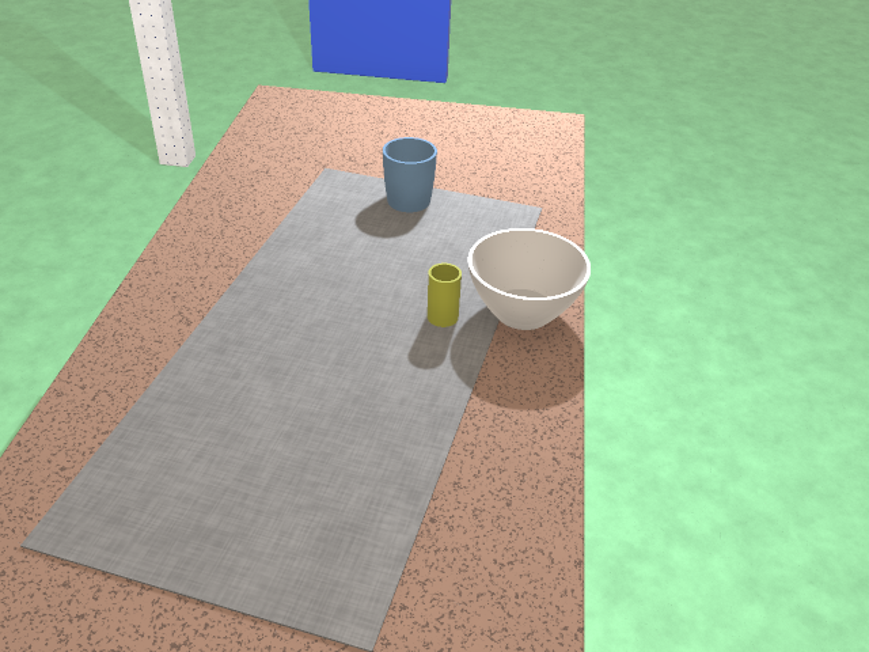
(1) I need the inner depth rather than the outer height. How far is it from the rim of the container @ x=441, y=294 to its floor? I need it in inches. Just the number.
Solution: 2.3
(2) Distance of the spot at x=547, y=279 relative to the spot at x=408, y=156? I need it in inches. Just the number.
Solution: 11.6
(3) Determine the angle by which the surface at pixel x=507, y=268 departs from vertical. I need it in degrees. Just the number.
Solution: 30
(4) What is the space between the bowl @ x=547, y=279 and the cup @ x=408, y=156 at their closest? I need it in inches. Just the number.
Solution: 6.8
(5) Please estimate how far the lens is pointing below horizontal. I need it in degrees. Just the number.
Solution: 40
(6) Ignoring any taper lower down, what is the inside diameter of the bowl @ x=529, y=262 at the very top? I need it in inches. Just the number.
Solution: 5.1
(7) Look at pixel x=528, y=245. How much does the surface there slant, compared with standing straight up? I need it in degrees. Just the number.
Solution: 19
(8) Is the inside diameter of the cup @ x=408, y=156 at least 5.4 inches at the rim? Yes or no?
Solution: no
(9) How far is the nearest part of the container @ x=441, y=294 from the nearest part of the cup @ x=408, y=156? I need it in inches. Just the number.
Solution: 7.9
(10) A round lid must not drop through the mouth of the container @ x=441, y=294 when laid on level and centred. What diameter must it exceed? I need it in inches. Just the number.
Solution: 1.2
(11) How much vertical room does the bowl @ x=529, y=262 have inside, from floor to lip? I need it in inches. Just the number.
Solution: 2.5
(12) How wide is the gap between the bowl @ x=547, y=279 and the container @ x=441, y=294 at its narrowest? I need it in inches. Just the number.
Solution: 0.4
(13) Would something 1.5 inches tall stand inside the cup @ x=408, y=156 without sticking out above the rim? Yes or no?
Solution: yes
